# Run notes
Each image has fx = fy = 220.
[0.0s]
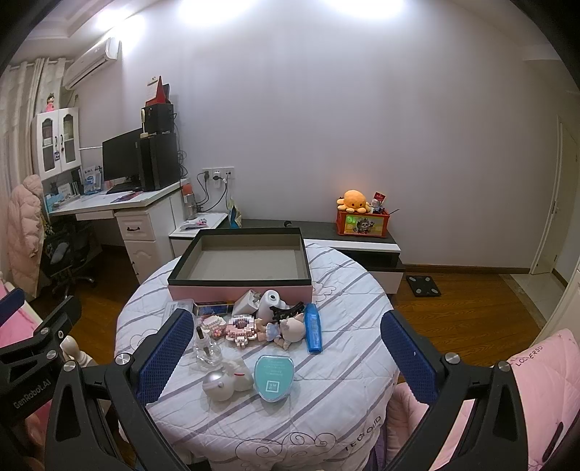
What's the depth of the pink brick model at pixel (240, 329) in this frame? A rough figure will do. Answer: 34 cm
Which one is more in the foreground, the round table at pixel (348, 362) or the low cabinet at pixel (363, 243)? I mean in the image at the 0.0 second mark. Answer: the round table
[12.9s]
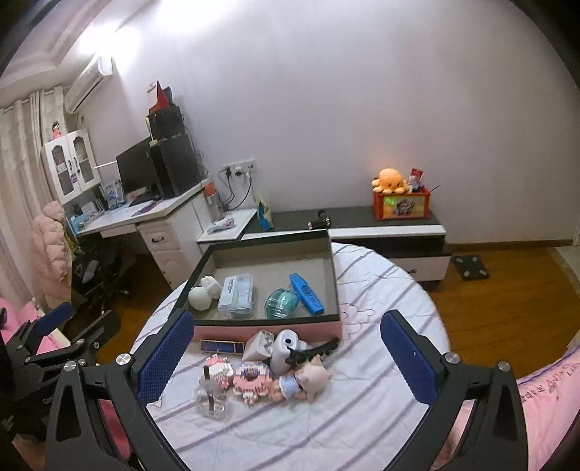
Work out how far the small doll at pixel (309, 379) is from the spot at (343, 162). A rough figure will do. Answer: 128 cm
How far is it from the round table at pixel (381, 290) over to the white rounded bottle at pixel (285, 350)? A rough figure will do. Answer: 21 cm
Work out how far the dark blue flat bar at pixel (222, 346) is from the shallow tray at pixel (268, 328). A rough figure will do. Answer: 9 cm
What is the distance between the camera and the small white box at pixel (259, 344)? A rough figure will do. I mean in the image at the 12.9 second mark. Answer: 28 cm
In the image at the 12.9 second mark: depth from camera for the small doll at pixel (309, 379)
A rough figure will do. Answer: 23 cm
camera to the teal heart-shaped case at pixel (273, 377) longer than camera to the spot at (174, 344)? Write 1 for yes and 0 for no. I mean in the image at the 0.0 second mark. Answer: 1
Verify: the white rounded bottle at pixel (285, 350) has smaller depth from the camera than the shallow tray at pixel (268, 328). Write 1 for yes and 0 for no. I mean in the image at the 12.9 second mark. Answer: 1
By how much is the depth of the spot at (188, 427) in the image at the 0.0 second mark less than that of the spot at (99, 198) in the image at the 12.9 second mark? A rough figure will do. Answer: 162 cm
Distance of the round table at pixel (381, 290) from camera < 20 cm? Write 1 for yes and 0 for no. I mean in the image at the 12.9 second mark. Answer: 0
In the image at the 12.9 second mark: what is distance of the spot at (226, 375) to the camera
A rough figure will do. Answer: 27 cm
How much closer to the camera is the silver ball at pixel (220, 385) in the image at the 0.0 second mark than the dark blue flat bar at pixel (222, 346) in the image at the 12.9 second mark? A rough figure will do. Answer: 9 cm
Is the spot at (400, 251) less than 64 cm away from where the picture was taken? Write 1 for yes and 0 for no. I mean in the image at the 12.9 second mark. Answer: 0
